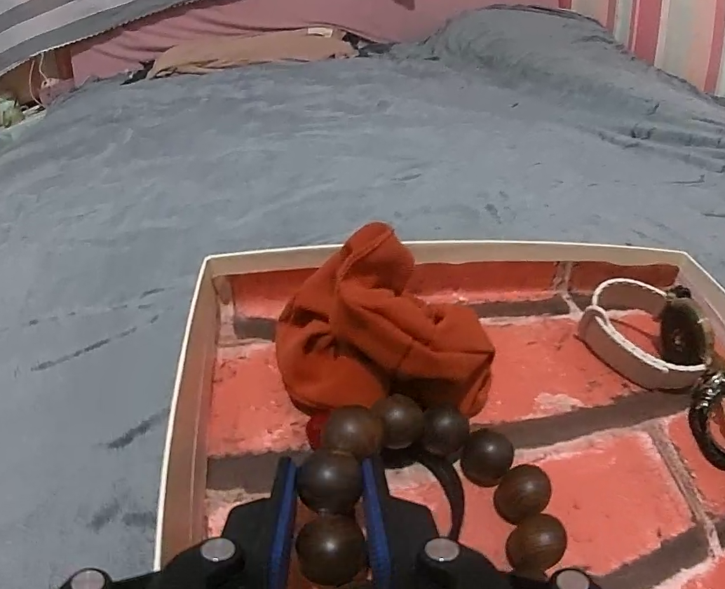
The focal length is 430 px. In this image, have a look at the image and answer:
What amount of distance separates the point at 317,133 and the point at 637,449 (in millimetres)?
466

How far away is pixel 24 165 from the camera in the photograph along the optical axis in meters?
0.517

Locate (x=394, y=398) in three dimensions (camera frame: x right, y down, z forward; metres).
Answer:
(0.012, 0.037, 0.152)

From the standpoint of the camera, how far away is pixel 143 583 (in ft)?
0.194

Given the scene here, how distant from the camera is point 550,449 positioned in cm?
16.1

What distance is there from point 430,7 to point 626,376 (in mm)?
1709

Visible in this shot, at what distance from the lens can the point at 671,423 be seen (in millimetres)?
172

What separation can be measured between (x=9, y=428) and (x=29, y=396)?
22 millimetres

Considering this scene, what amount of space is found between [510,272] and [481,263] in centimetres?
2.0

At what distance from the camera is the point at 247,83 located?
837mm

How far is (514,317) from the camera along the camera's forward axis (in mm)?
229

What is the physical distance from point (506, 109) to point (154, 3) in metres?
1.316

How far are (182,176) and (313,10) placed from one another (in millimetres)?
1353

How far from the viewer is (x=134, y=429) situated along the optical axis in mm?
160

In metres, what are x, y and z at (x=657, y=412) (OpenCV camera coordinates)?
(0.153, 0.054, 0.178)

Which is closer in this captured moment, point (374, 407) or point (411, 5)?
point (374, 407)

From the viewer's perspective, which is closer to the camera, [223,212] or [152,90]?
[223,212]

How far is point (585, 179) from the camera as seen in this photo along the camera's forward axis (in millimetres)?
443

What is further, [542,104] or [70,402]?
[542,104]

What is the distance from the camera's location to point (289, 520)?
0.273ft

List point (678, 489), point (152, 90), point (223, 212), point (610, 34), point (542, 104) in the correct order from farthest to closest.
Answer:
point (610, 34) → point (152, 90) → point (542, 104) → point (223, 212) → point (678, 489)

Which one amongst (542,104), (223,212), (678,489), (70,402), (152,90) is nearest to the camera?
(678,489)

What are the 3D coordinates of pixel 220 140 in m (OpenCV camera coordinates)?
(-0.170, -0.195, 0.492)
